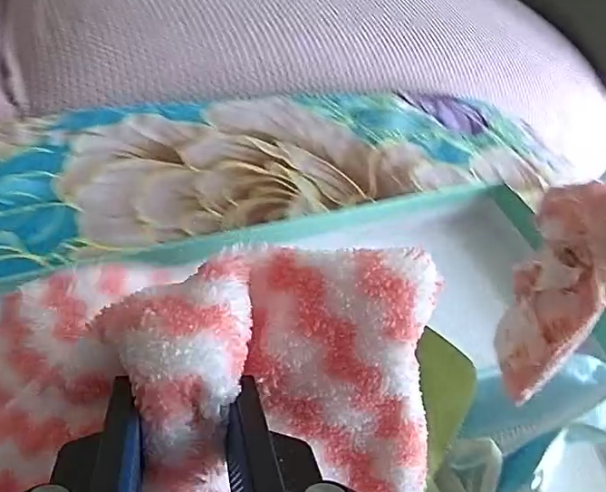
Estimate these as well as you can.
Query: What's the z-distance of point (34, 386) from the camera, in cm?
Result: 11.8
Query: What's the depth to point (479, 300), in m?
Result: 0.293
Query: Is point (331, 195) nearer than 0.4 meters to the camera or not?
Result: yes
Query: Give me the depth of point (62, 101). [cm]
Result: 36.4
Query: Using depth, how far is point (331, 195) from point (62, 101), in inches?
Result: 8.2
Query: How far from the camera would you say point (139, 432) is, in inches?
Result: 3.9
